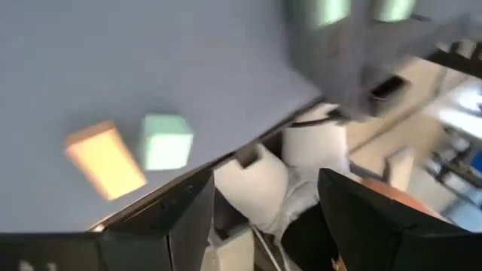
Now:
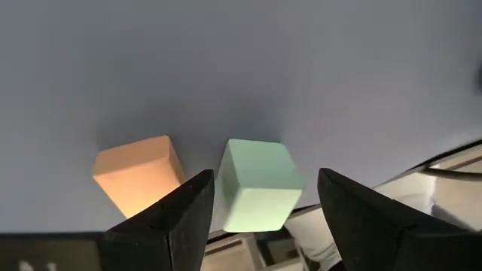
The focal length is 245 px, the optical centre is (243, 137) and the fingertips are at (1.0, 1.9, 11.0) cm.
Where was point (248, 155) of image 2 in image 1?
[157, 121]
